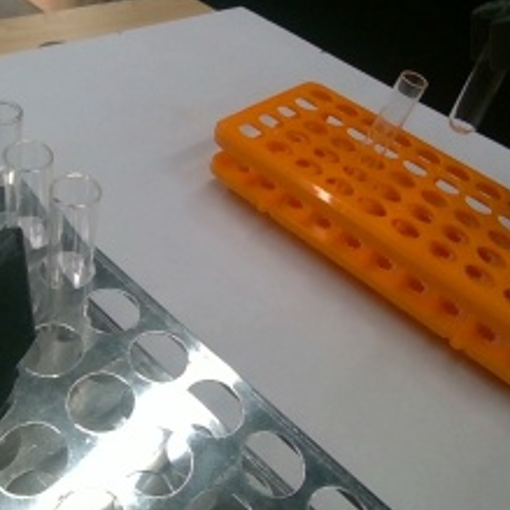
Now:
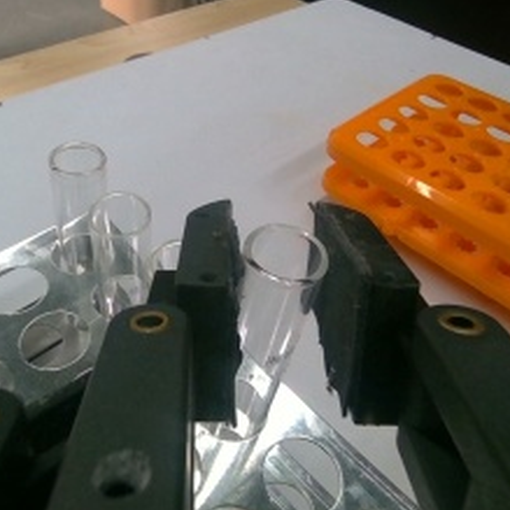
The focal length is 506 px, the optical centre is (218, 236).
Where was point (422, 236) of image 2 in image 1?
[290, 214]
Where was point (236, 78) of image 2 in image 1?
[144, 71]
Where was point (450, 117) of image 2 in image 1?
[319, 118]
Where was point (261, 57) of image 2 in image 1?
[169, 55]
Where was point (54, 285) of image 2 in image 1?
out of view
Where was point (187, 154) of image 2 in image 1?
[93, 135]
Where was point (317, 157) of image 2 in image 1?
[211, 146]
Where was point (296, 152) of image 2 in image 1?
[193, 140]
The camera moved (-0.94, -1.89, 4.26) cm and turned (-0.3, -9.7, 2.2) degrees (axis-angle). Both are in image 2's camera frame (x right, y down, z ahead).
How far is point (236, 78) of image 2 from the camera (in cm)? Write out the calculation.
Same point in image 1: (144, 71)
Lens distortion: small
With the camera's turn undone = (144, 71) rotated by (0.3, 9.7, -2.2) degrees = (224, 71)
Disparity in x = 224 - 236 = -12 px
Pixels from centre = 224 - 218 = 6 px
Depth = (focal length * move right - pixels from centre * move ahead) / disparity = (506 * (-0.94) - 6 * 4.26) / (-12) = (-475.64 - 25.56) / (-12) = -501.2 / (-12) = 41.8 cm
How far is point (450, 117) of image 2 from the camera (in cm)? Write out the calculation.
Same point in image 1: (319, 118)
Lens distortion: small
With the camera's turn undone = (319, 118) rotated by (0.3, 9.7, -2.2) degrees = (407, 104)
Disparity in x = 407 - 450 = -43 px
Pixels from centre = 407 - 218 = 189 px
Depth = (focal length * move right - pixels from centre * move ahead) / disparity = (506 * (-0.94) - 189 * 4.26) / (-43) = (-475.64 - 805.14) / (-43) = -1280.78 / (-43) = 29.8 cm
